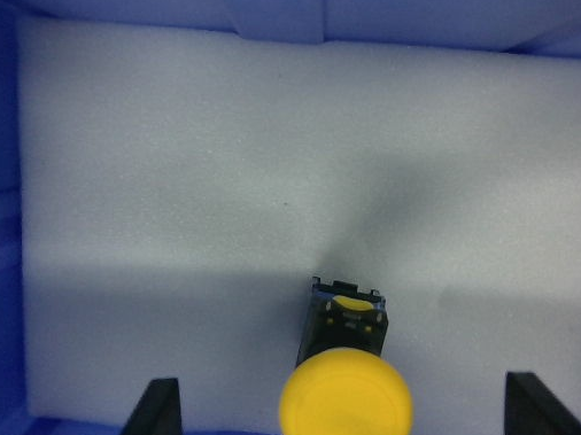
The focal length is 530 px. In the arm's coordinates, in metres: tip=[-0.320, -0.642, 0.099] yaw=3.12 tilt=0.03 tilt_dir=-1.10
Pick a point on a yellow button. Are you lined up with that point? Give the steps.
Yellow button: at (347, 402)
Going straight down, the gripper lands at: (339, 387)
Error right in the picture ≈ 0.002 m
Error up in the picture ≈ 0.001 m
Picture right, in the arm's axes = (cos(yaw), sin(yaw)) = (cos(3.12), sin(3.12)) = (-1.000, 0.022)
Picture up, in the arm's axes = (-sin(yaw), cos(yaw)) = (-0.022, -1.000)
Move = error right × picture right + error up × picture up = 0.002 × (-1.000, 0.022) + 0.001 × (-0.022, -1.000) = (-0.002, -0.001) m
New position = tip + move = (-0.320, -0.642) + (-0.002, -0.001) = (-0.322, -0.643) m
Distance to move = √((-0.002)² + (-0.001)²) = 0.002 m
Lined up (within 0.02 m)? 0.002 < 0.02, so yes
